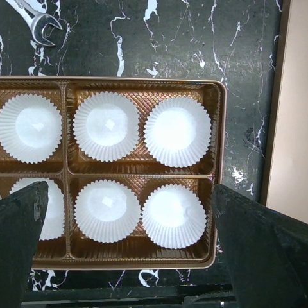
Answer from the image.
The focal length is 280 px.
(1) Please say whether the small silver wrench at 41,22 lies to the right of the robot's hand.
Solution: No
(2) How should I move, left or right, to get my gripper in line with the brown rectangular tray at 66,128?
Solution: left
(3) If the end effector travels 8 cm straight along where it's pointed, does it stop short of the brown rectangular tray at 66,128?
Solution: Yes
